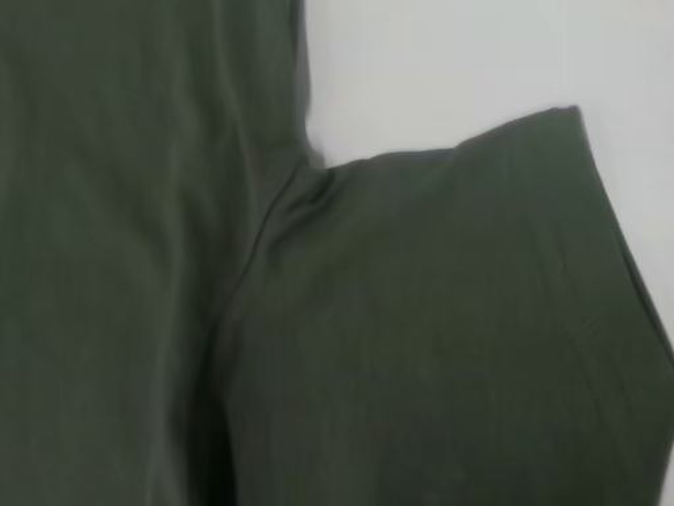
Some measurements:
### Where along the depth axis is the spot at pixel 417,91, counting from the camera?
25.0 centimetres

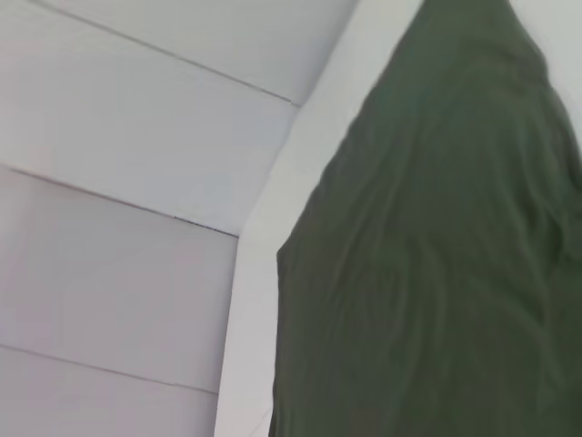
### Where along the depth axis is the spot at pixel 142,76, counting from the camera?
106.5 centimetres

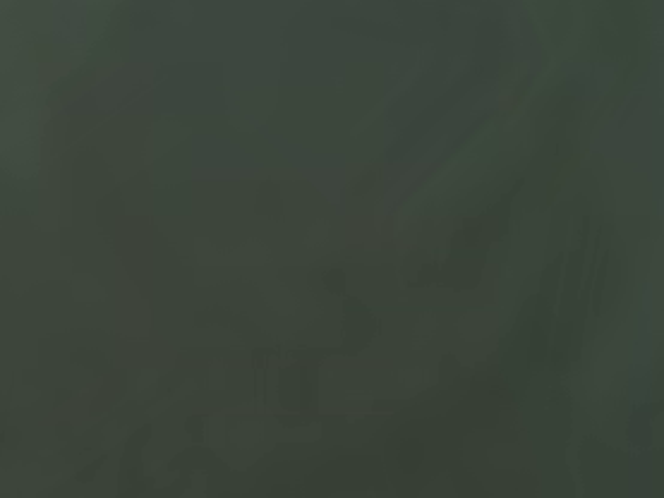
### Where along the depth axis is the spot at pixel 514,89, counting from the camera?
36.0 centimetres

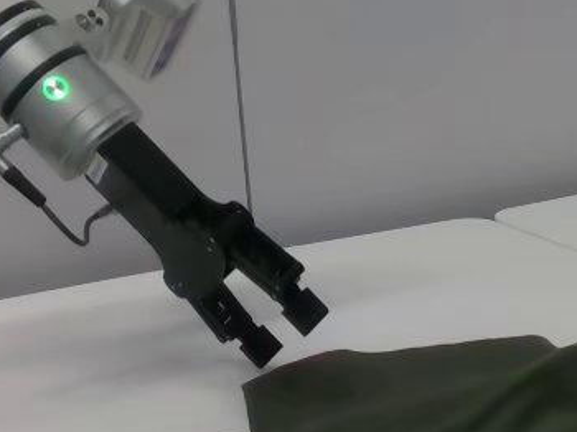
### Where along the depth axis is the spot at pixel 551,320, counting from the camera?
64.0 centimetres

